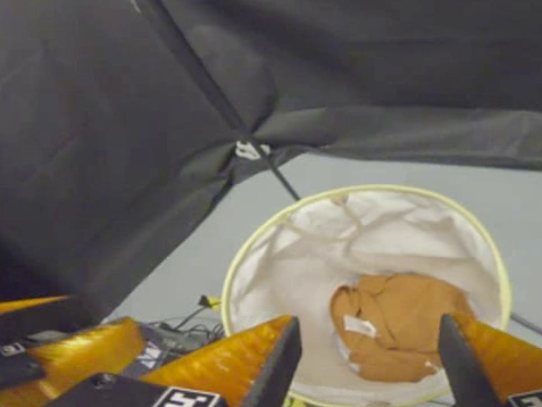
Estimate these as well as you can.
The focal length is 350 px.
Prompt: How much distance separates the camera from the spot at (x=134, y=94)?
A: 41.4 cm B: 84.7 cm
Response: B

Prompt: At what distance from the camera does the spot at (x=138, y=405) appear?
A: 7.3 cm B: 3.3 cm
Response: A

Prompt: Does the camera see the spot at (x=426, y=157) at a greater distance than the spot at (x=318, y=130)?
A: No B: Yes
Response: A

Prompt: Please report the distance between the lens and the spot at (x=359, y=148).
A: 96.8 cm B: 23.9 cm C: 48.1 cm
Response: A

